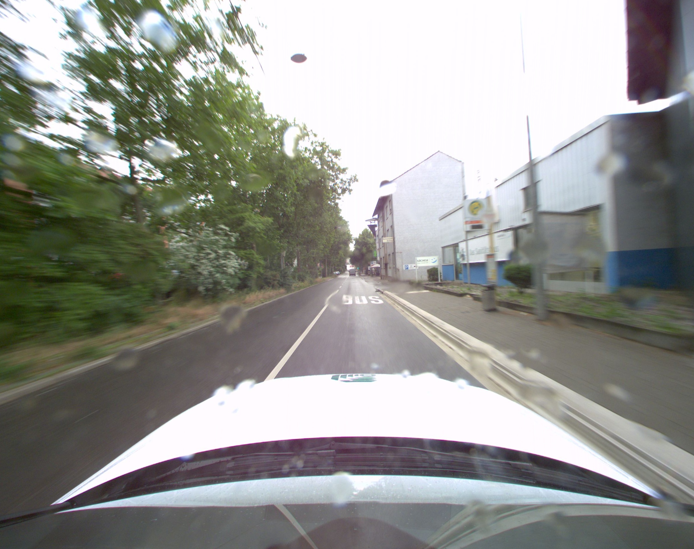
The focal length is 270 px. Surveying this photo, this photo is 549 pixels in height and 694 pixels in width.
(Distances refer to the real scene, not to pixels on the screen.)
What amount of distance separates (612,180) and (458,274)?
14.0 metres

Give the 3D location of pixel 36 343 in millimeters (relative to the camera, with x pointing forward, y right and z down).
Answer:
(4803, -5371, 1180)

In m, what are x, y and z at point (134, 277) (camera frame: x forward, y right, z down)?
(7.35, -5.67, 0.07)

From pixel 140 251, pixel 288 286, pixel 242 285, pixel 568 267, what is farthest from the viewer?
pixel 288 286

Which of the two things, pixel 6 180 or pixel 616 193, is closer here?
pixel 6 180

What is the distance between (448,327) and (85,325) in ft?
25.2

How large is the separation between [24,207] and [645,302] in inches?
449

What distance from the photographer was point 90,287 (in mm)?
5575

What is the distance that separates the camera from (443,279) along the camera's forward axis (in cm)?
2225

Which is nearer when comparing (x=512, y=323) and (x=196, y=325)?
(x=512, y=323)

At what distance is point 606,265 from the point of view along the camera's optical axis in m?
7.91

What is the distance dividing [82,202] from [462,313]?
9.06 meters

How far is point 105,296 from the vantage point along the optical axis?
18.8ft

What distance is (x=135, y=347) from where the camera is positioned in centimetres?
576

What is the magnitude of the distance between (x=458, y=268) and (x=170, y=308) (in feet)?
63.0

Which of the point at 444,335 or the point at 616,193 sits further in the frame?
the point at 616,193

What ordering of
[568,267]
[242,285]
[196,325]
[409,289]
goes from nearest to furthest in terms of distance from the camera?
[568,267] < [196,325] < [242,285] < [409,289]

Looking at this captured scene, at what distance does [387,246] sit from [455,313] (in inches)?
1057

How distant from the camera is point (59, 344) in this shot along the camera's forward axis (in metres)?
5.10

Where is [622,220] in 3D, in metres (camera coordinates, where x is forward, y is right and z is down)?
(7.63, 7.83, -1.52)

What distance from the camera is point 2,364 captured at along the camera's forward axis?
407 cm

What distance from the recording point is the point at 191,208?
13.3m

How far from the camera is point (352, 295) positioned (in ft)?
55.7
